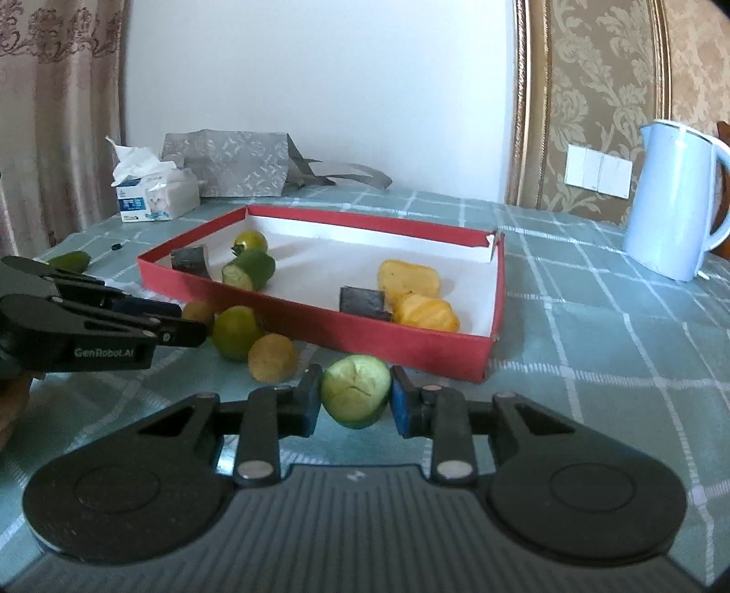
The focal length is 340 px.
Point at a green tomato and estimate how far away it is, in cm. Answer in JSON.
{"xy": [250, 238], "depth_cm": 32.8}
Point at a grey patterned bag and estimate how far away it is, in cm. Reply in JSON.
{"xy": [228, 162], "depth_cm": 57.7}
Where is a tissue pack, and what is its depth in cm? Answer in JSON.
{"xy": [155, 196], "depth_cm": 48.4}
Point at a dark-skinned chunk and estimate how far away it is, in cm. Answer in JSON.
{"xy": [190, 260], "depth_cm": 29.0}
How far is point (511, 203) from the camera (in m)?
0.668
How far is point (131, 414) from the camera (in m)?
0.162
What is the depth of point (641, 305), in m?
0.280
